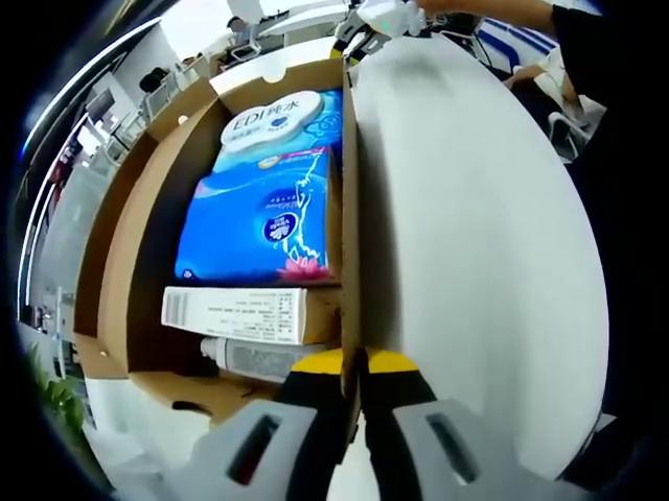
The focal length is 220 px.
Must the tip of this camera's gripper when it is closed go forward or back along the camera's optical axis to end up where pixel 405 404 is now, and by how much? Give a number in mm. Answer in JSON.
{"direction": "back", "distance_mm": 61}

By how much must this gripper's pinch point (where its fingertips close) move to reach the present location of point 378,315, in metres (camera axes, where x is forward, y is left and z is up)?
(0.034, -0.025, 0.005)

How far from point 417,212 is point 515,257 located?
10.1 cm

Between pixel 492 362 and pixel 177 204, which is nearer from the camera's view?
pixel 492 362

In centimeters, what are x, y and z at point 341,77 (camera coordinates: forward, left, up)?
(17.7, 0.8, 18.5)

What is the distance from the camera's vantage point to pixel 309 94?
0.576 ft

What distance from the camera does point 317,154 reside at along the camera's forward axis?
0.484 ft

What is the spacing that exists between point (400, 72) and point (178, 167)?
1.270ft

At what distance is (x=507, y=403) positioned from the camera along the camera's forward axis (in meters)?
0.112

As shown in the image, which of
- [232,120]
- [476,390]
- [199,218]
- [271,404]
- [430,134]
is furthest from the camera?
[430,134]

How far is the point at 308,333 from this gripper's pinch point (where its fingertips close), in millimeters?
26

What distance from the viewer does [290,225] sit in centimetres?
12.8

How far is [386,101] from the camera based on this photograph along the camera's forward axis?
255 millimetres

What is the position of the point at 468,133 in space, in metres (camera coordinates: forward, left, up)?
(0.216, -0.150, 0.151)

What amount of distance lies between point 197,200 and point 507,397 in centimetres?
30.7

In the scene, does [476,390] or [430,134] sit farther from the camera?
[430,134]

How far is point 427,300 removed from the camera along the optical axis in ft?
0.515

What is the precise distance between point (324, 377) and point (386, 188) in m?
0.169

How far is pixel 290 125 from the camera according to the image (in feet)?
0.537

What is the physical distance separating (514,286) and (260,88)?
0.322 meters

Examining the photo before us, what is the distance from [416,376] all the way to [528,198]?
0.220 meters

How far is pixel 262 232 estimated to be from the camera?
0.427 ft

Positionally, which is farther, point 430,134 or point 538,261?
point 430,134

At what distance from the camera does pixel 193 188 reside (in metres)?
0.168

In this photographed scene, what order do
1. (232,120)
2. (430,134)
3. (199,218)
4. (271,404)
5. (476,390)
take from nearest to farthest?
(271,404) → (476,390) → (199,218) → (232,120) → (430,134)

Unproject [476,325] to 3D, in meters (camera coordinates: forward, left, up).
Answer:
(0.143, -0.098, -0.055)

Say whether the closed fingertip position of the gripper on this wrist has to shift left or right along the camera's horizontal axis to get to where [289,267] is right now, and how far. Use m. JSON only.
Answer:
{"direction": "left", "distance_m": 0.031}
